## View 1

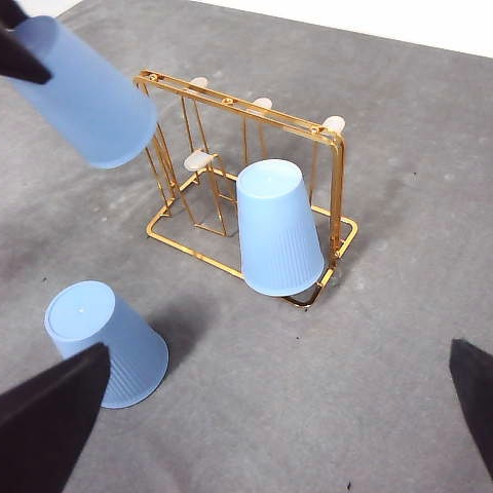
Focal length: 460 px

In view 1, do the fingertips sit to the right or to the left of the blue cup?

right

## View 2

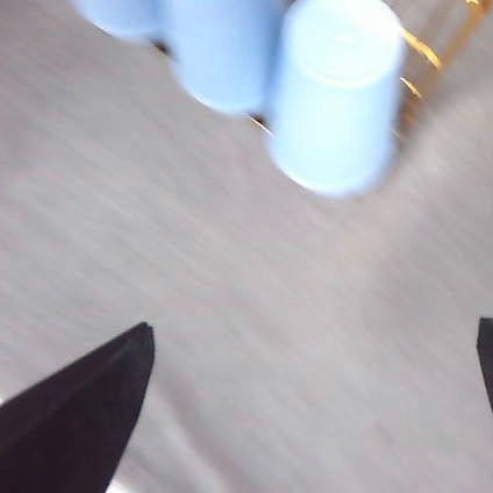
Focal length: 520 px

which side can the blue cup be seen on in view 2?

right

